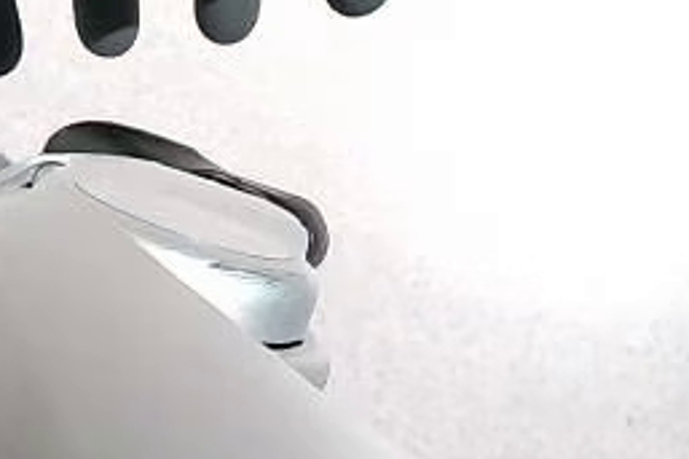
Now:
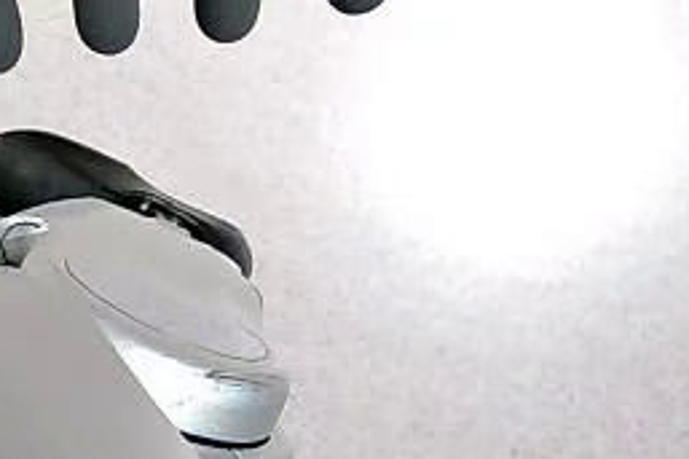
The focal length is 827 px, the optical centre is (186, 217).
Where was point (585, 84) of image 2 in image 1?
[674, 21]
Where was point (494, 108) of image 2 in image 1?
[575, 56]
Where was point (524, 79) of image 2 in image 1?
[605, 22]
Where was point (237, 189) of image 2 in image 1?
[307, 164]
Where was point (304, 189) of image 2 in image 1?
[377, 158]
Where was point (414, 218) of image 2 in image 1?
[497, 180]
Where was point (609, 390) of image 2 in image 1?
out of view
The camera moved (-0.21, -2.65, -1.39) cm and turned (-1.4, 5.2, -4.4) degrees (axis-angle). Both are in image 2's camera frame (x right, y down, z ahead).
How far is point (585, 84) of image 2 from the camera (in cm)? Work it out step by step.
In image 1: (674, 21)
Lens distortion: small
With the camera's turn undone = (674, 21) rotated by (1.4, -5.2, 4.4) degrees = (594, 43)
Disparity in y = 43 - 84 = -41 px
Pixels from centre = 43 - 217 = -174 px
Depth = (focal length * move down - pixels from centre * move ahead) / disparity = (827 * (-2.65) - (-174) * (-1.39)) / (-41) = (-2191.55 - 241.86) / (-41) = -2433.41 / (-41) = 59.4 cm
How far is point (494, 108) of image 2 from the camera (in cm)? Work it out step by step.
In image 1: (575, 56)
Lens distortion: small
With the camera's turn undone = (575, 56) rotated by (1.4, -5.2, 4.4) degrees = (500, 68)
Disparity in y = 68 - 108 = -40 px
Pixels from centre = 68 - 217 = -149 px
Depth = (focal length * move down - pixels from centre * move ahead) / disparity = (827 * (-2.65) - (-149) * (-1.39)) / (-40) = (-2191.55 - 207.11) / (-40) = -2398.66 / (-40) = 60.0 cm
